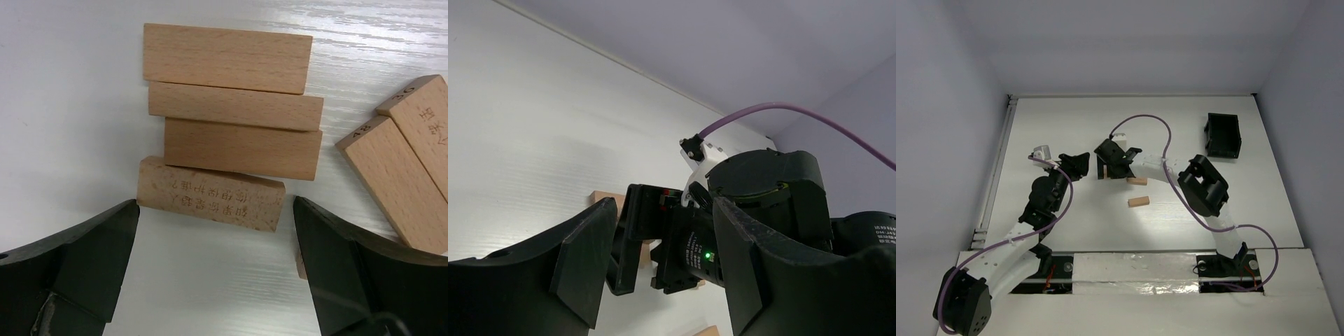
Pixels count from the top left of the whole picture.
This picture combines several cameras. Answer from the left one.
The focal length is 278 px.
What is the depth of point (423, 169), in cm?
12.8
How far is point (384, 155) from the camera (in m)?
0.128
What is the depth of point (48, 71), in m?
0.145
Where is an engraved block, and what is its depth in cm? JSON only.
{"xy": [210, 195], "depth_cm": 14.2}
